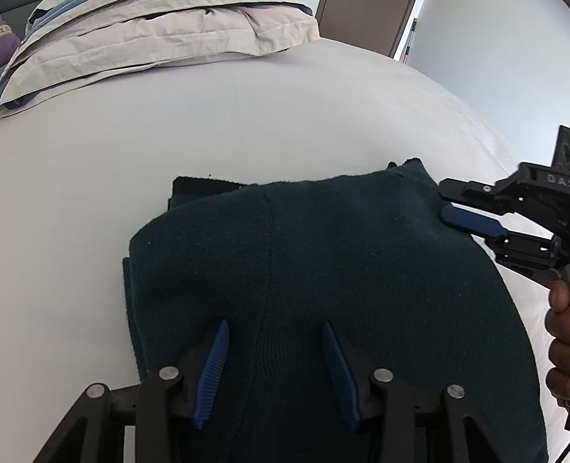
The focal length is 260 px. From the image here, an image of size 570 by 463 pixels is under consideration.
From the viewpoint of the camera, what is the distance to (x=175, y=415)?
5.3cm

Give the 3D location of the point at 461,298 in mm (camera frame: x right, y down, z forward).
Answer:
(108, 37, 124)

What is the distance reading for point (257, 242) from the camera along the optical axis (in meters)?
0.120

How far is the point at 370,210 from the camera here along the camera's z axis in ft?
0.493

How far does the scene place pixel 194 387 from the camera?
0.210ft

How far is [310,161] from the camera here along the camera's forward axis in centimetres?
22.7

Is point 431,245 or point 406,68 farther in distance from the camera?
point 406,68

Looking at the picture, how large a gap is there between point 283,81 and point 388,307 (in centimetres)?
37.4

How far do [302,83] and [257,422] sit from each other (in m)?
0.429

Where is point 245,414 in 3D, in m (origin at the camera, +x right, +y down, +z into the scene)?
(-0.015, 0.071, 0.080)

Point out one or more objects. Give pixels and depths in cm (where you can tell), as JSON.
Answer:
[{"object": "folded pale duvet", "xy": [156, 35]}, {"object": "dark green knitted garment", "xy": [315, 288], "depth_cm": 11.6}, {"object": "white bed sheet", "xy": [104, 157], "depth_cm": 18.6}]

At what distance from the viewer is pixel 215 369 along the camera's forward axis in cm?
8.0

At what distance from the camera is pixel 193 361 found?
7.6 cm

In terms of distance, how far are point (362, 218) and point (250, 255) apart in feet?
0.227

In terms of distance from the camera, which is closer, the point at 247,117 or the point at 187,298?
the point at 187,298

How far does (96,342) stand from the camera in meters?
0.098

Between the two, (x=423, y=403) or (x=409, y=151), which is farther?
(x=409, y=151)

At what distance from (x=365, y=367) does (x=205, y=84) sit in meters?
0.376
